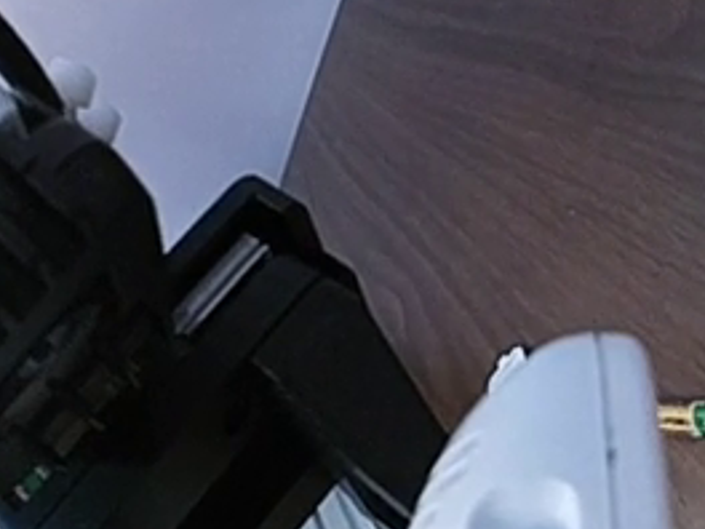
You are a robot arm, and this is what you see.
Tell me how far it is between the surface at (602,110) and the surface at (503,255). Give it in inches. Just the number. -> 3.0
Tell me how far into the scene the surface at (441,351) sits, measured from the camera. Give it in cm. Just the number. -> 40.4
